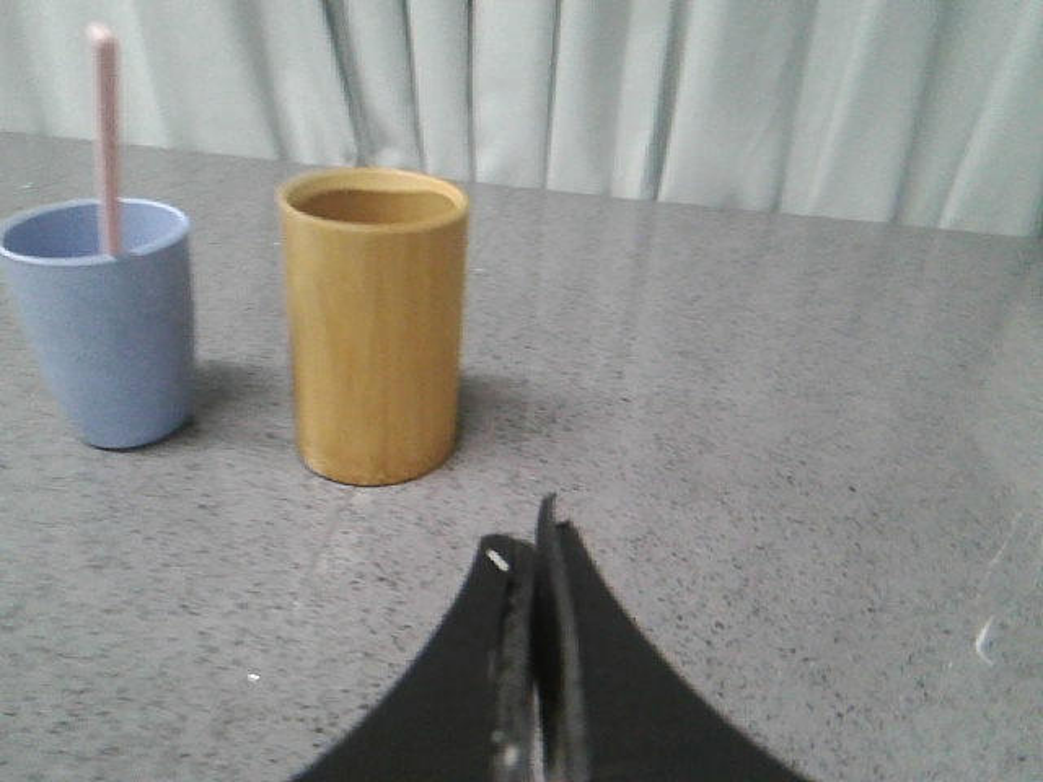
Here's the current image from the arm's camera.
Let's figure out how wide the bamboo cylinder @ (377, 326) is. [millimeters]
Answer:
Something like 76 mm.
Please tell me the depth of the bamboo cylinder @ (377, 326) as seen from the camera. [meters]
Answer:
It's 0.337 m away.
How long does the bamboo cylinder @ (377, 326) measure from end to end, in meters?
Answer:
My estimate is 0.150 m.
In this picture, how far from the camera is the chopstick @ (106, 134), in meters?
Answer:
0.289 m.
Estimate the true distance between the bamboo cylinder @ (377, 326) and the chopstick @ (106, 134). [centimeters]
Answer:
12.0 cm or so.
